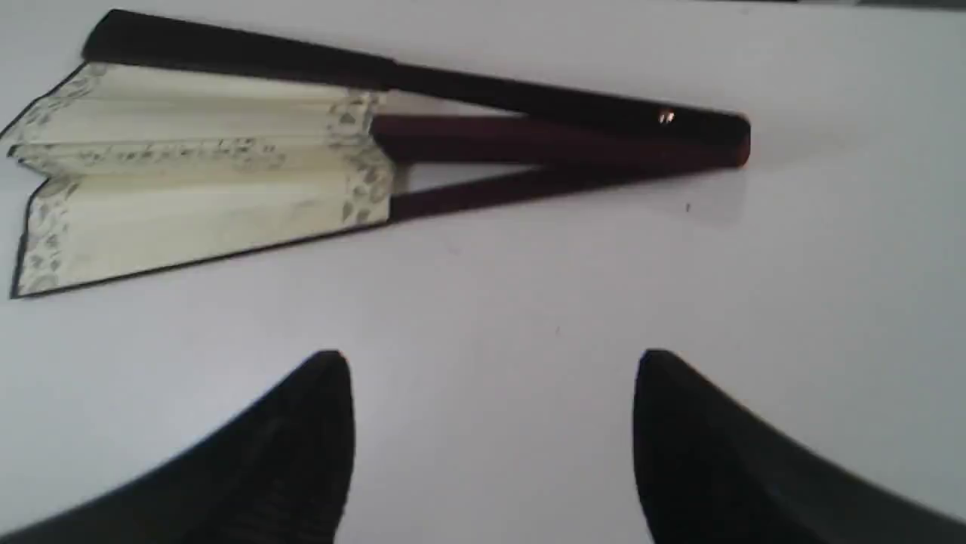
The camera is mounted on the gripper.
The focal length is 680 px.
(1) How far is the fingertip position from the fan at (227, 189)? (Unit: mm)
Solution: Roughly 222 millimetres.
